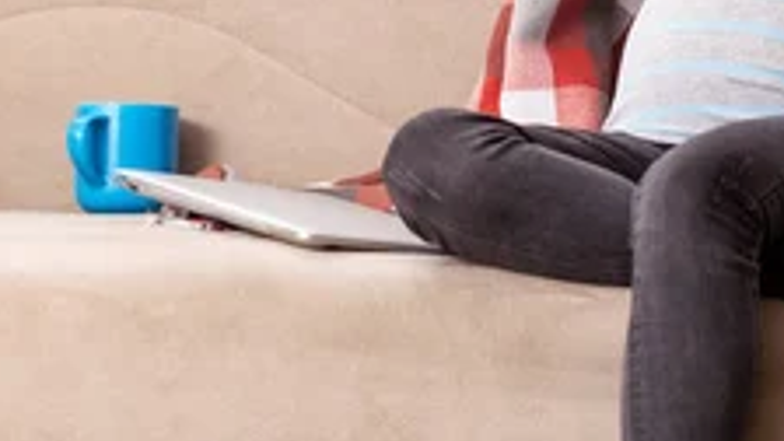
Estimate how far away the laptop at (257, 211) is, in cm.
181.2
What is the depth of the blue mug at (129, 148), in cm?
212.1
